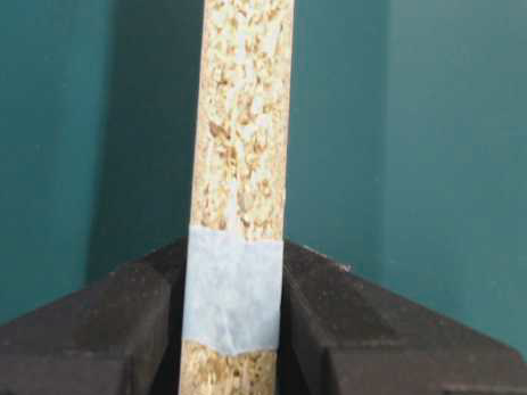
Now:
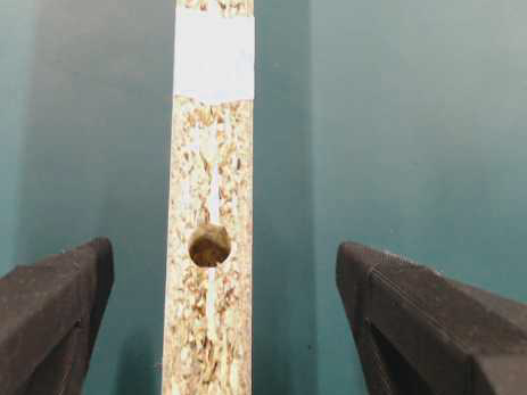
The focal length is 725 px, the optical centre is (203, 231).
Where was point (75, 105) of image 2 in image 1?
out of view
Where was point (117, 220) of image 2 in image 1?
out of view
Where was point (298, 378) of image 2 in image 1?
out of view
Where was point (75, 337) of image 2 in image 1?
on the gripper
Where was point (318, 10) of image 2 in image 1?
out of view
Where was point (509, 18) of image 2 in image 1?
out of view
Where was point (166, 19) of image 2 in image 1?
out of view
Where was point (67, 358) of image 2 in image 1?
on the gripper
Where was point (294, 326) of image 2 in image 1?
out of view
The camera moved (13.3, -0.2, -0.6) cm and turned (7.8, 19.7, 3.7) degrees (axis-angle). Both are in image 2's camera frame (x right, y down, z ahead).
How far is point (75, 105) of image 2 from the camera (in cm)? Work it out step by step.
Same point in image 1: out of view, so can't triangulate
Estimated depth ≈ 19.6 cm
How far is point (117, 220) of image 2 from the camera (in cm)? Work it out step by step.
Same point in image 1: out of view, so can't triangulate
Estimated depth ≈ 18.8 cm
